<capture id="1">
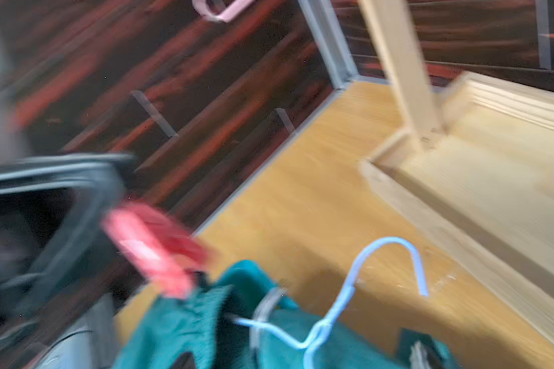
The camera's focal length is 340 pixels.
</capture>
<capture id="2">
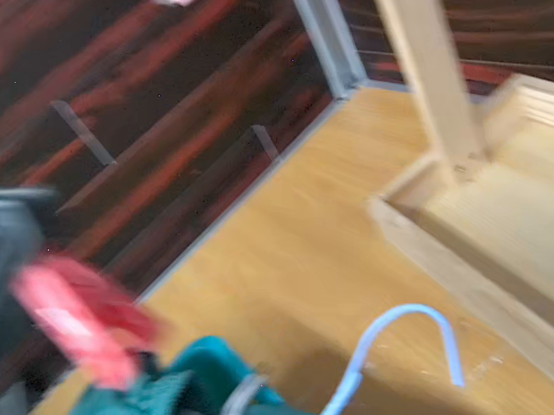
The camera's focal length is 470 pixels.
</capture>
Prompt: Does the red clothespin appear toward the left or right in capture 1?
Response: left

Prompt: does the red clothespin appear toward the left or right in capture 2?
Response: left

